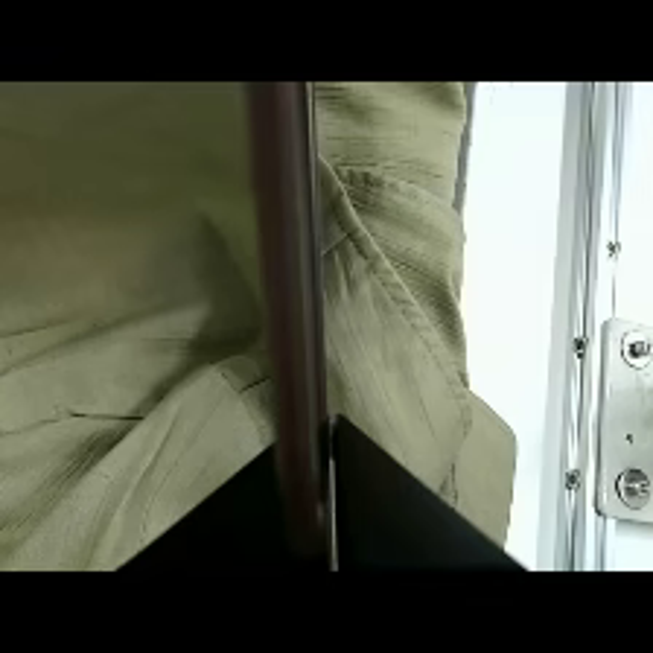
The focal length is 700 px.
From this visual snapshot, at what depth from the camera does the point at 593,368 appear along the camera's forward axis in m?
0.349

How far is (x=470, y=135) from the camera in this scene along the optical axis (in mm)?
358

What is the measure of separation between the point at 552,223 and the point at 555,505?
0.145 meters

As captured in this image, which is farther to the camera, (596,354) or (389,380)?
(596,354)

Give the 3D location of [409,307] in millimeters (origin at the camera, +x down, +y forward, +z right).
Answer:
(-11, 261, 39)

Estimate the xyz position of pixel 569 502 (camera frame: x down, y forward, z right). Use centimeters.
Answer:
(8.1, 34.0, 12.8)

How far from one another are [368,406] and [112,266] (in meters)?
0.110

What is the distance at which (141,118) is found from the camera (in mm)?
259

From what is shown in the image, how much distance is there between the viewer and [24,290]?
25.3 centimetres

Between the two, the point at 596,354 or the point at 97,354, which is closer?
the point at 97,354

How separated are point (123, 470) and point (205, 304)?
2.89 inches

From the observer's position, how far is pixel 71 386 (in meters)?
0.246

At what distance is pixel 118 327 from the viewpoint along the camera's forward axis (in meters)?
0.260

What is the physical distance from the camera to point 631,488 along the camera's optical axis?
1.099 ft

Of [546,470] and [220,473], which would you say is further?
[546,470]

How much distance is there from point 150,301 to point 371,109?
141mm

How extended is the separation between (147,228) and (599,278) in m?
0.234

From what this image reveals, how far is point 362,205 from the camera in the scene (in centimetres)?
30.1

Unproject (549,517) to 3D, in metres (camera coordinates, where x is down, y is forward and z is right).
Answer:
(0.087, 0.339, 0.118)

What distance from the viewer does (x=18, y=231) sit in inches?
9.96

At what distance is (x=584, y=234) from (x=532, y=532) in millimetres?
157
